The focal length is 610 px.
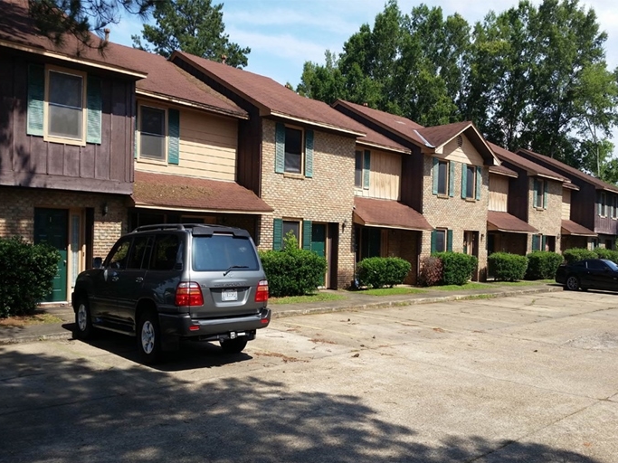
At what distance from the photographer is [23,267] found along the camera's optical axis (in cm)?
1250

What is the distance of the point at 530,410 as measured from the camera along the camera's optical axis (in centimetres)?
716

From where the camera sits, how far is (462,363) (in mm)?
9807

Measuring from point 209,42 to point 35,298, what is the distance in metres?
42.7

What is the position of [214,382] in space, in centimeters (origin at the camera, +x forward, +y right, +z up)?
(819, -126, -201)

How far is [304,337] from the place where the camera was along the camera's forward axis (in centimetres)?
1192

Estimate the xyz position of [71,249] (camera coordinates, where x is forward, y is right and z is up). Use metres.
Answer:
(15.28, -5.88, -0.44)

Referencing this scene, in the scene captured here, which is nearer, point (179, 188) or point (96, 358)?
point (96, 358)

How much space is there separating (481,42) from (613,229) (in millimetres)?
24041

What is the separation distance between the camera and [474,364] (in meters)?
9.76

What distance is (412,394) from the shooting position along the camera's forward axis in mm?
7735

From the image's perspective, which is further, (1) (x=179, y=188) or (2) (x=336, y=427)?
(1) (x=179, y=188)

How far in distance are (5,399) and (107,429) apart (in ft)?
6.16

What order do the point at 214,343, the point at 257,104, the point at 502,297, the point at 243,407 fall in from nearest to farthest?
the point at 243,407 < the point at 214,343 < the point at 257,104 < the point at 502,297

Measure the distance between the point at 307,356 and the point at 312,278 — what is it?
8863 millimetres

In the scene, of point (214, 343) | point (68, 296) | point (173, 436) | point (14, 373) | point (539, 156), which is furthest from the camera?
point (539, 156)

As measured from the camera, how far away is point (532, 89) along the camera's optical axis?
57.0 metres

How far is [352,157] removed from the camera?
73.6ft

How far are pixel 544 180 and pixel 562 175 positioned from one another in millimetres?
5485

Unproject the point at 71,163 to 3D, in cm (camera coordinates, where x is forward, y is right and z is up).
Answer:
(1435, -553, 159)

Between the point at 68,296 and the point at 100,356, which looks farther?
the point at 68,296

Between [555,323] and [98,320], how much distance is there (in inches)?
436

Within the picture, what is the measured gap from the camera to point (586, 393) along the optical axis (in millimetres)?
8042
